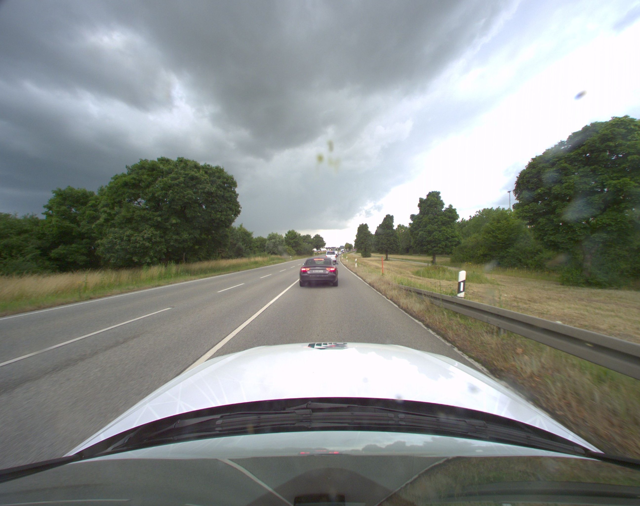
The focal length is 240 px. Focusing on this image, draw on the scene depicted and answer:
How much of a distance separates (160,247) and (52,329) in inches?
593

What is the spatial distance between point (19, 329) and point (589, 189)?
24.2 meters

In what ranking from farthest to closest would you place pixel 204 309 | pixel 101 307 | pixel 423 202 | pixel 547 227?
pixel 423 202 > pixel 547 227 > pixel 101 307 > pixel 204 309

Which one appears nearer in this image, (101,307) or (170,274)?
(101,307)

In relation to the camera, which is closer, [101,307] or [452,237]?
[101,307]

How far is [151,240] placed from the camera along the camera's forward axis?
18019 mm

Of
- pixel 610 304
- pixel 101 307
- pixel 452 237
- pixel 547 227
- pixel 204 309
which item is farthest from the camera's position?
pixel 452 237

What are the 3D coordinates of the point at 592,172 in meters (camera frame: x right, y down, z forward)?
(15.48, -4.51, 13.84)

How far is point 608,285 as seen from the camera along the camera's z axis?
14114 mm

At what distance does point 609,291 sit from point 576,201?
6600 mm

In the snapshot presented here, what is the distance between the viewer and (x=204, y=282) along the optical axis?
548 inches

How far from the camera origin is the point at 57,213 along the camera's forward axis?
2349 cm

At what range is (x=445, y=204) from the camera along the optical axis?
1272 inches

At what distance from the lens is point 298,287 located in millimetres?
11245

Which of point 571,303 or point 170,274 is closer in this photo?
point 571,303

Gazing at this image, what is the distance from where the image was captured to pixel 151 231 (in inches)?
707

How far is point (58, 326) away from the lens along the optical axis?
528 cm

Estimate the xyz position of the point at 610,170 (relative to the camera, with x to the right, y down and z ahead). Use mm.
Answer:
(15895, -4454, 13333)

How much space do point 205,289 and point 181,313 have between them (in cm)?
477

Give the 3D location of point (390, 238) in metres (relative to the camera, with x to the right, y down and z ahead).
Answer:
(14.26, -2.81, 52.09)

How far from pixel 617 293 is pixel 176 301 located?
21.5m

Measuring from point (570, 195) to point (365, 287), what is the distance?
1387 centimetres

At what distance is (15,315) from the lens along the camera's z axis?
6499 millimetres
